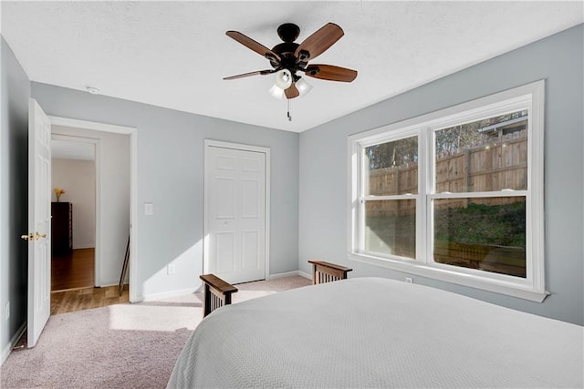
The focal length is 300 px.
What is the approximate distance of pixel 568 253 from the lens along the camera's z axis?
6.72ft

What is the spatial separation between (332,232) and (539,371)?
3.29 metres

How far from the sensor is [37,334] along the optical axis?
2.53 meters

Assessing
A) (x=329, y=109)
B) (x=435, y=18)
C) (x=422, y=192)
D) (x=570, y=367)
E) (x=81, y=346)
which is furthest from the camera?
(x=329, y=109)

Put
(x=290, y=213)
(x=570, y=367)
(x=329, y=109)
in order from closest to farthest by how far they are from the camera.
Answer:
(x=570, y=367)
(x=329, y=109)
(x=290, y=213)

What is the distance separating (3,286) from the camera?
2.20m

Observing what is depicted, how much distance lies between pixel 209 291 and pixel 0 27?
2.36 m

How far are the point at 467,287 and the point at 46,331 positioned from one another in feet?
12.5

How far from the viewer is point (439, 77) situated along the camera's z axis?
286 cm

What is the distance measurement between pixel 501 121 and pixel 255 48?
2.16 meters

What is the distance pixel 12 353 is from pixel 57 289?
2016 millimetres

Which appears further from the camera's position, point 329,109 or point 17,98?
point 329,109

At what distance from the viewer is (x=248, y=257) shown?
4504 millimetres

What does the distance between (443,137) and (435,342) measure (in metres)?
2.40

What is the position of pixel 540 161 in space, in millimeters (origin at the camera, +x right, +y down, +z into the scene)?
(1805, -238, 2172)

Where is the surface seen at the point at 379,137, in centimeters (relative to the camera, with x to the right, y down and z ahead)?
(106, -70, 362)

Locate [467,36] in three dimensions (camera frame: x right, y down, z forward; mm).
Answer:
(1265, -1137, 2154)

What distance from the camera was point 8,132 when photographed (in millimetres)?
2340

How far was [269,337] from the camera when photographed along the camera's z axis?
117 centimetres

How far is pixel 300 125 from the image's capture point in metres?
4.54

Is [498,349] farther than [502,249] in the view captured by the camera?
No

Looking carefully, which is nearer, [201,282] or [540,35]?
[540,35]

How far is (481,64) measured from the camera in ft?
8.35
